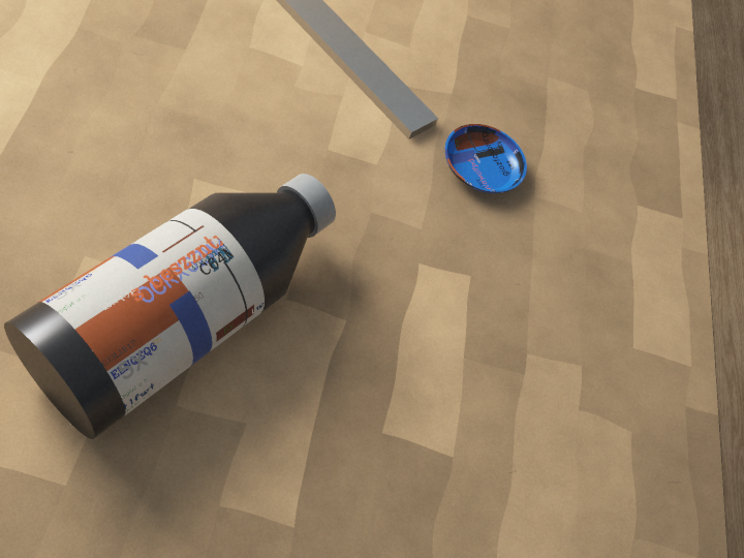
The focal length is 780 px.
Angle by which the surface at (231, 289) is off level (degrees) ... 46
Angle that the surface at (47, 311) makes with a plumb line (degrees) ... 59
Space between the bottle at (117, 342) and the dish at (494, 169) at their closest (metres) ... 0.097
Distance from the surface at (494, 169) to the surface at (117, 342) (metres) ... 0.262
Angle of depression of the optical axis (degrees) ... 56
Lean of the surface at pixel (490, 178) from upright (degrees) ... 90
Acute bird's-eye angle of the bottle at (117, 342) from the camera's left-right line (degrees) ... 46
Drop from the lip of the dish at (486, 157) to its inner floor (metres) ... 0.007
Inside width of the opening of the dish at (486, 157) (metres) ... 0.050
